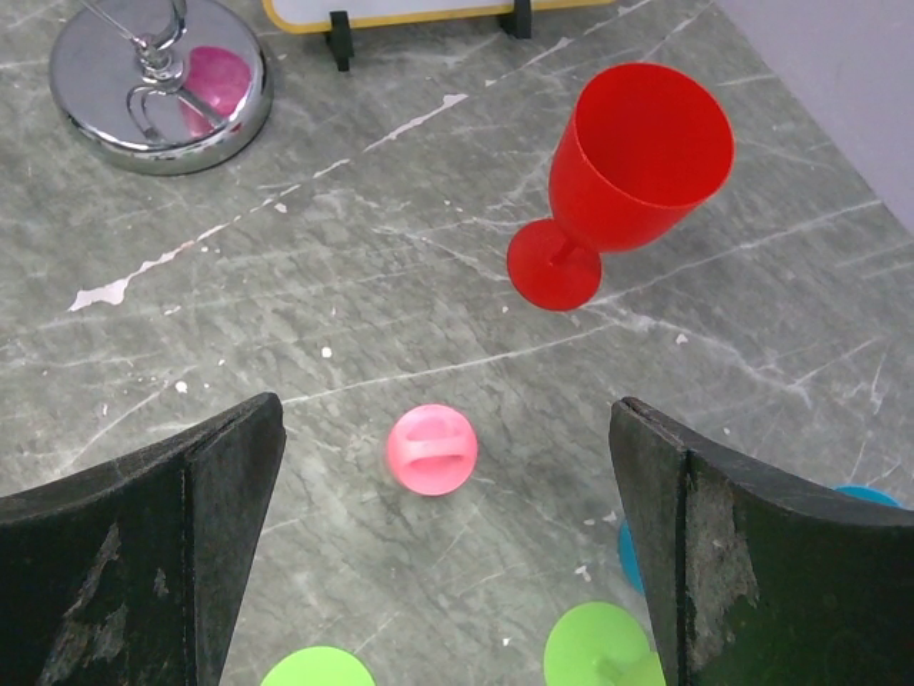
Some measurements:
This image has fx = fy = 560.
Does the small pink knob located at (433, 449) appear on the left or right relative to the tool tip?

left

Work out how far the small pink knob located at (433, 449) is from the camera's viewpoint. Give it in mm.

249

